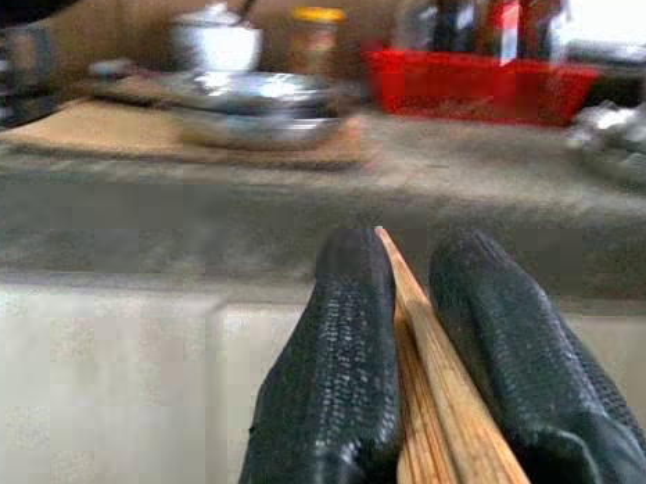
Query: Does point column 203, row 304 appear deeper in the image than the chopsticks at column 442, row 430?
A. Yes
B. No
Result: A.
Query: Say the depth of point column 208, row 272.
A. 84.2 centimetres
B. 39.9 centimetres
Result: B.
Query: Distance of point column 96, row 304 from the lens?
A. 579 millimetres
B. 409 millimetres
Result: B.
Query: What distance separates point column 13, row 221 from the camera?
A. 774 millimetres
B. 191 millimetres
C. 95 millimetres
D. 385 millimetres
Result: D.
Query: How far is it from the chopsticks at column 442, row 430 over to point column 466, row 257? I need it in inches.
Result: 1.1 inches
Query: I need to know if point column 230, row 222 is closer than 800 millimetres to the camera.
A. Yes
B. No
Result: A.
